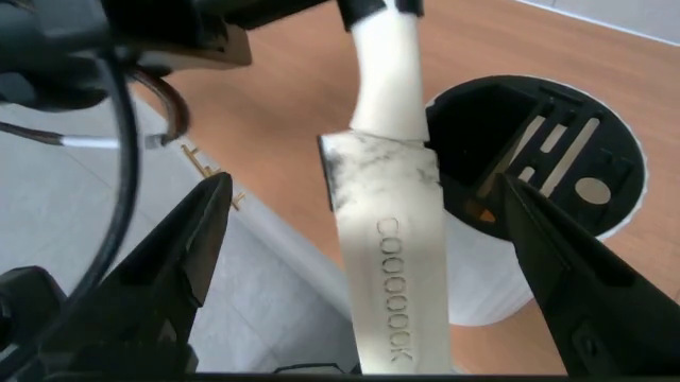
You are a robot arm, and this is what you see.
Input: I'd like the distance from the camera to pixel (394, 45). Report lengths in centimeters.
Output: 11.3 centimetres
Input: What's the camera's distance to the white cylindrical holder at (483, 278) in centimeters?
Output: 26.2 centimetres
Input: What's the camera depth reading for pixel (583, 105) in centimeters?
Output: 24.0 centimetres
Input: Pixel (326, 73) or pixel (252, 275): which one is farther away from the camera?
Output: pixel (252, 275)
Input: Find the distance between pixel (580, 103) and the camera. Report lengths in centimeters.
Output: 24.2 centimetres
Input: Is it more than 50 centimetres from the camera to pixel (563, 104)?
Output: no
